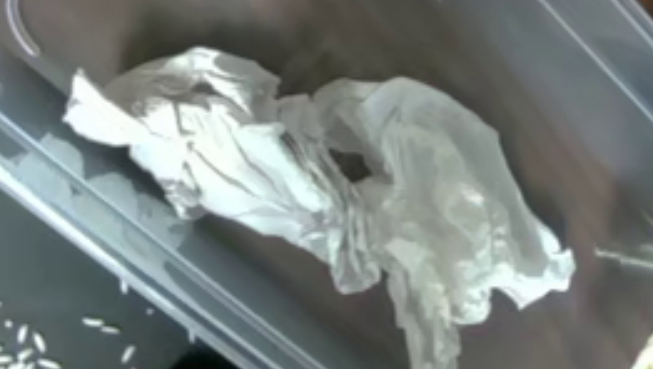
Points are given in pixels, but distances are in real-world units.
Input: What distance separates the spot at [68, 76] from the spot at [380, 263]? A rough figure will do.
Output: 5 in
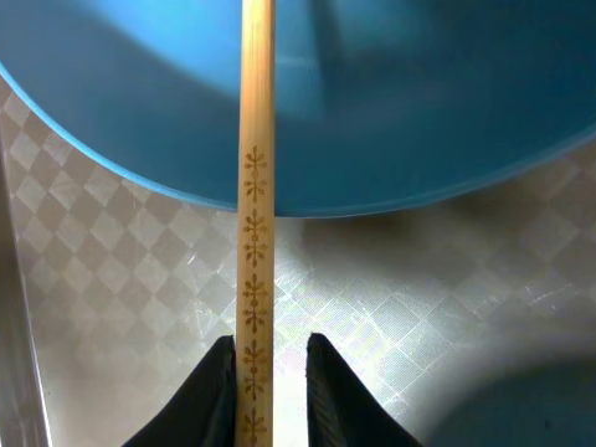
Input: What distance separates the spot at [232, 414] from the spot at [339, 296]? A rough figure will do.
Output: 3 in
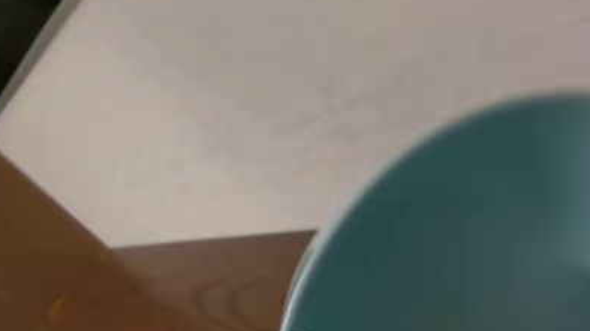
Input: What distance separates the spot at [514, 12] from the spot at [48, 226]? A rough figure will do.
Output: 39 in
